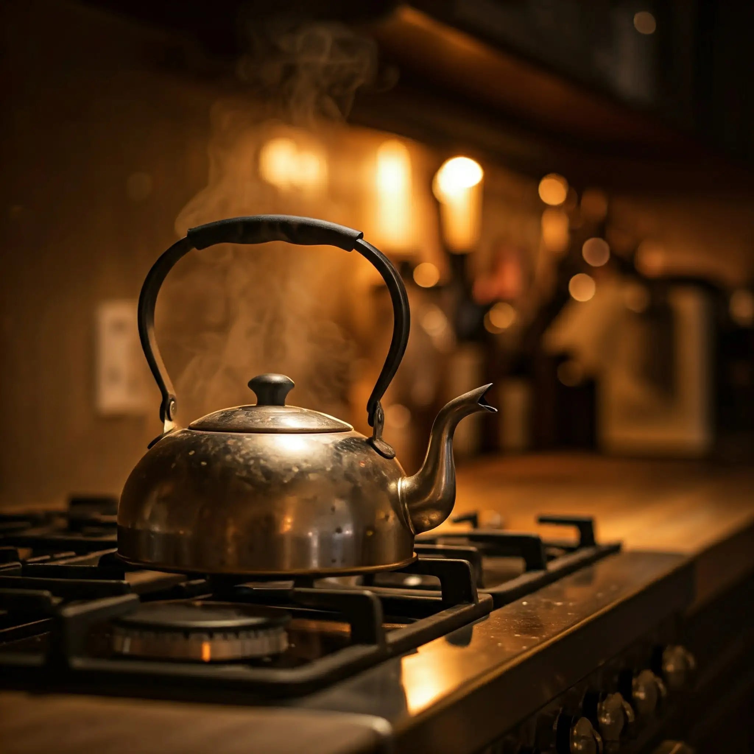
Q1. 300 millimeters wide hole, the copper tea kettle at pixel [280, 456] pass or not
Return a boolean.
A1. true

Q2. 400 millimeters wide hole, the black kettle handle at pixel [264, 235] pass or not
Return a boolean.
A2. true

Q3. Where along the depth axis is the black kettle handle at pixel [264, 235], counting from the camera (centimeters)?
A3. 112.7 centimeters

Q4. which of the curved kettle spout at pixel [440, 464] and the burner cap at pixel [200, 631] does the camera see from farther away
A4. the curved kettle spout

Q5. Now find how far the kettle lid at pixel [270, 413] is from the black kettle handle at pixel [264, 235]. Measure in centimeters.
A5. 12.5 centimeters

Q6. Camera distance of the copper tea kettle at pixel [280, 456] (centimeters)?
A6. 104.4 centimeters

